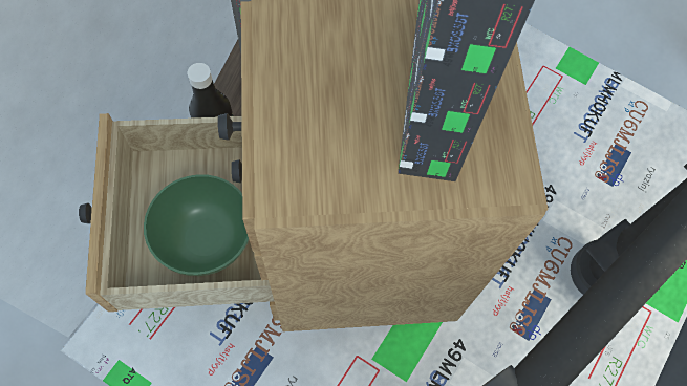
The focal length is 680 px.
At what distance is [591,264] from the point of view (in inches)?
40.22

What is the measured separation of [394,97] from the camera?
0.659m

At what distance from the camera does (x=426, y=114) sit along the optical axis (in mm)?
524

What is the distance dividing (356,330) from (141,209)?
0.357 metres

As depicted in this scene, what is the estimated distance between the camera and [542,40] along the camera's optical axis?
1.230 meters

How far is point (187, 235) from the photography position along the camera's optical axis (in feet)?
3.058

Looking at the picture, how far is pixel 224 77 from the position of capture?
3.869ft

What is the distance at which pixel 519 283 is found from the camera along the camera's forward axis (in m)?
1.047

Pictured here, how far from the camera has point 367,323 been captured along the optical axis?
994 mm

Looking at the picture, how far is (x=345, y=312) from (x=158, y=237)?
26.8cm

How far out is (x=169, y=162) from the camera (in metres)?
0.979

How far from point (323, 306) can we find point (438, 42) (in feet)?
1.684

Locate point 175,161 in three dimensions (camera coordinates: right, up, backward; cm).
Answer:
(-24.0, 4.6, -98.0)

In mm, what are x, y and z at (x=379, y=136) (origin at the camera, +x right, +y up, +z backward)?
(34, 53, -642)

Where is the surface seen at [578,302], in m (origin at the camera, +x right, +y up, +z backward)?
(0.264, -0.123, -0.753)
